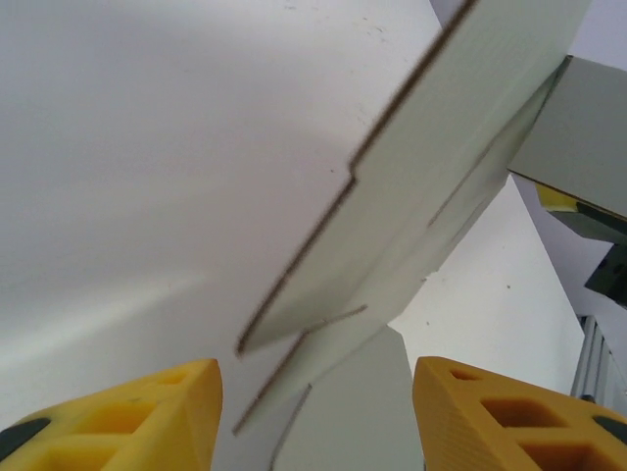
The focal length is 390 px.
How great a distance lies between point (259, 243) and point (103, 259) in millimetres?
92

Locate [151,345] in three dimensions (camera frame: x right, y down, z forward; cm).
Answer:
(-7.6, 5.3, 18.3)

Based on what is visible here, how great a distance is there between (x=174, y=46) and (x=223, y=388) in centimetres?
21.4

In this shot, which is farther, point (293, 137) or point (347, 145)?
point (347, 145)

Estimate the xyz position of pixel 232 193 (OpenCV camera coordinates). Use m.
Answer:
(-0.049, -0.026, 0.244)

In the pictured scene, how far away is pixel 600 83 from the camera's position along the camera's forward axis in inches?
4.75

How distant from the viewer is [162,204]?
0.21m

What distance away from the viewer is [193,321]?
0.20 m

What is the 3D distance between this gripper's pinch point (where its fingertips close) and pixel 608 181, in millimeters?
111

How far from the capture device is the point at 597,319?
2.222ft

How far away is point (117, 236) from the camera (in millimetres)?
188

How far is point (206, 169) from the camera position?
23.6 centimetres

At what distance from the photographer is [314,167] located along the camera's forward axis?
0.31 m

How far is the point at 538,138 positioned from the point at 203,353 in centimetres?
17.8

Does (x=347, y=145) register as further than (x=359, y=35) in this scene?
No

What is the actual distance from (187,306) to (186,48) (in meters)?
0.17

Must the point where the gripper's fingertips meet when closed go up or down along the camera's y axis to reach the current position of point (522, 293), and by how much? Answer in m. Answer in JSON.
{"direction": "down", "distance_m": 0.043}

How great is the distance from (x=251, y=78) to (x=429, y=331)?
0.842 ft

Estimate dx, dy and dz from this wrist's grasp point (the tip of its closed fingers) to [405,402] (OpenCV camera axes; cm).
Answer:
(6.9, 9.0, 19.3)

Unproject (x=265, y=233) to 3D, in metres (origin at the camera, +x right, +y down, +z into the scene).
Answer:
(-0.030, -0.002, 0.251)

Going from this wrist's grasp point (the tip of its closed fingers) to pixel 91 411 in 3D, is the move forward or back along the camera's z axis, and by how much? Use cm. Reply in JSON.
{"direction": "back", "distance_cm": 2.6}

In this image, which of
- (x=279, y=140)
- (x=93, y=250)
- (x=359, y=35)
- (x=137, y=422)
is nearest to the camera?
(x=137, y=422)

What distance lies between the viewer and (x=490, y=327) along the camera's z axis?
41.8 cm

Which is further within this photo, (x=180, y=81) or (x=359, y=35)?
(x=359, y=35)

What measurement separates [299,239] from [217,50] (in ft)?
0.48

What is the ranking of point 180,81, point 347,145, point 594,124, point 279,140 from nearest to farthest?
1. point 594,124
2. point 180,81
3. point 279,140
4. point 347,145

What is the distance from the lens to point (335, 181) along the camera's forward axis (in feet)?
1.04
